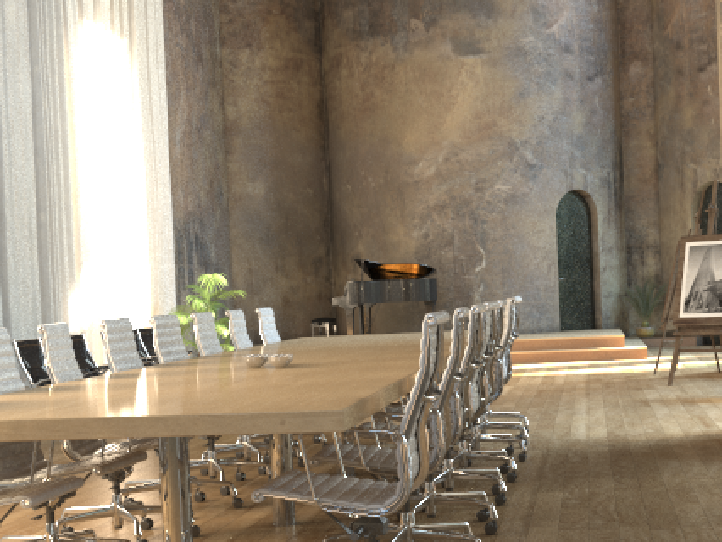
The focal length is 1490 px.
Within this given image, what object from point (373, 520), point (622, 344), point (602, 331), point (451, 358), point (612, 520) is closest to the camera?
point (373, 520)

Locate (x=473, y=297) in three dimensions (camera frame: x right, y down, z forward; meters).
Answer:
(1.79, 0.43, 23.83)

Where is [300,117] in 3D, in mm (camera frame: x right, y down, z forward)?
(-1030, -2598, 25503)

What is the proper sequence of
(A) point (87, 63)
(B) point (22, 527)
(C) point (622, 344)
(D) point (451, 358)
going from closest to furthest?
(D) point (451, 358), (B) point (22, 527), (A) point (87, 63), (C) point (622, 344)

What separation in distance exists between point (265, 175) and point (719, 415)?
14149 mm

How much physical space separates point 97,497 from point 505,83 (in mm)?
16489

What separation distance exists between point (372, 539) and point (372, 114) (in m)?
20.0

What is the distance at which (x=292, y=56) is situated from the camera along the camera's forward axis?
2542 centimetres

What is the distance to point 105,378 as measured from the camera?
6738mm

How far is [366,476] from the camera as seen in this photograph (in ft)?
29.0

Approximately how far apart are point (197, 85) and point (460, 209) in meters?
4.58

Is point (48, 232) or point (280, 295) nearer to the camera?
point (48, 232)

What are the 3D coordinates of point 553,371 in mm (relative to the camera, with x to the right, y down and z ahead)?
(2423, 1279, 18833)

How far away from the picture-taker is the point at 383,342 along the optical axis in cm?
987

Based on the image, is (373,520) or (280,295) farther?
(280,295)

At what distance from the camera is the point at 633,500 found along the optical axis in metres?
7.43

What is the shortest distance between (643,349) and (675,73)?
575 centimetres

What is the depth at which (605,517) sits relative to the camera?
693 cm

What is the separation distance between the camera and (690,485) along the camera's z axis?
7.92 metres

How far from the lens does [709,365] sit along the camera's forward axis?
1881cm

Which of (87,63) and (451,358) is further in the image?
(87,63)

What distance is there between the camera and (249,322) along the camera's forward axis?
24760 mm

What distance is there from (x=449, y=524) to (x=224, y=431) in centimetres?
190
